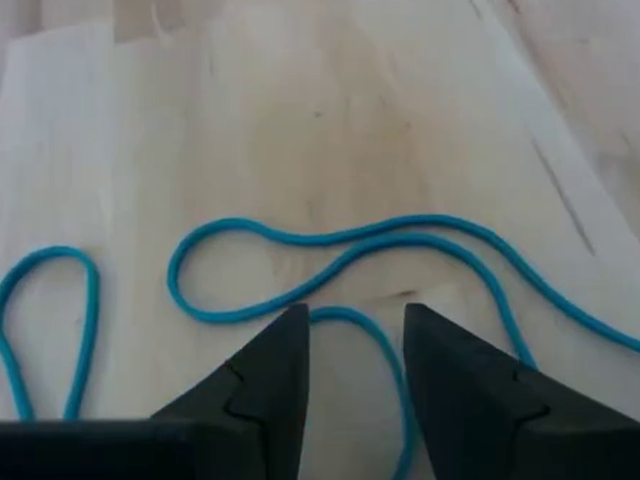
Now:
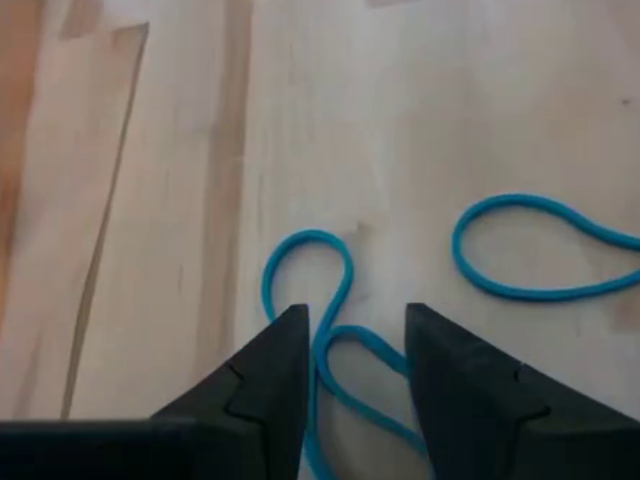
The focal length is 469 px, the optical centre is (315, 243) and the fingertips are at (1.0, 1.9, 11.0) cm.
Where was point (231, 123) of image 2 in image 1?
out of view
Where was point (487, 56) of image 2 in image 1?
[216, 85]
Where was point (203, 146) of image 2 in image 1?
out of view
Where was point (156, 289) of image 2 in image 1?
out of view
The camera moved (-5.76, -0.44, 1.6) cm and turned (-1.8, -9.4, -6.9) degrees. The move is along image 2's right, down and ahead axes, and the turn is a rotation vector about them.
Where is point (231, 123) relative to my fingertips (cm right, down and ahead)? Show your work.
In image 1: out of view, so can't triangulate
Depth: about 15.6 cm
Right of the camera = (x - centre x) * depth / focal length = (231 - 315) * 15.6 / 469 = -2.8 cm
Down from the camera = (y - centre y) * depth / focal length = (123 - 243) * 15.6 / 469 = -4.0 cm
From the fingertips = (right, down, depth) - fingertips = (-2.8, -4.0, 15.6) - (1.0, 1.9, 11.0) = (-3.8, -5.9, 4.6) cm
Between the fingers? no
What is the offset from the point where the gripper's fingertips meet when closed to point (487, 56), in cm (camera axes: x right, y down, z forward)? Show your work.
In image 1: (216, 85)
Lens distortion: small
With the camera's turn undone = (216, 85) rotated by (1.8, 9.4, 6.9) degrees = (314, 65)
Shift in x = 314 - 487 = -173 px
Pixels from centre = 314 - 315 = -1 px
Depth = (focal length * move right - pixels from centre * move ahead) / shift = (469 * (-5.76) - (-1) * 1.6) / (-173) = (-2701.44 - (-1.6)) / (-173) = -2699.84 / (-173) = 15.6 cm
Right of the camera = (x - centre x) * depth / focal length = (487 - 315) * 15.6 / 469 = 5.7 cm
Down from the camera = (y - centre y) * depth / focal length = (56 - 243) * 15.6 / 469 = -6.2 cm
From the fingertips = (right, down, depth) - fingertips = (5.7, -6.2, 15.6) - (1.0, 1.9, 11.0) = (4.7, -8.1, 4.6) cm
Between the fingers? no
